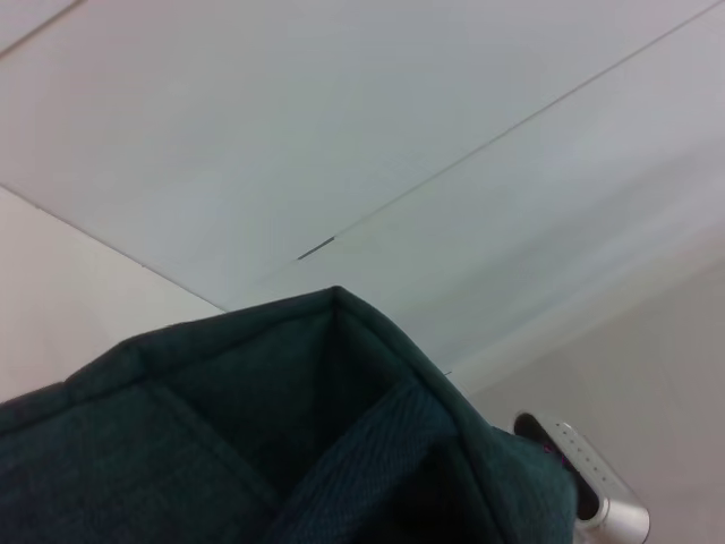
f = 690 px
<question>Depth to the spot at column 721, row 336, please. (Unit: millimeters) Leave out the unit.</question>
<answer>1591</answer>
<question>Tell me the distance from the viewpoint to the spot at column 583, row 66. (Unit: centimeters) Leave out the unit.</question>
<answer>64.3</answer>
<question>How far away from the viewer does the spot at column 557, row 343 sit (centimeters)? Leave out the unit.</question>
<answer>160.3</answer>
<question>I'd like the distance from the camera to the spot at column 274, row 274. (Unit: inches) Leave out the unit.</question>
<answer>28.7</answer>
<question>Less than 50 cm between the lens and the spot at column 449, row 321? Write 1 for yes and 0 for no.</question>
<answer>0</answer>
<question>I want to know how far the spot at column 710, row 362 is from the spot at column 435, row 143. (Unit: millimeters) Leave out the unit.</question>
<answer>1235</answer>
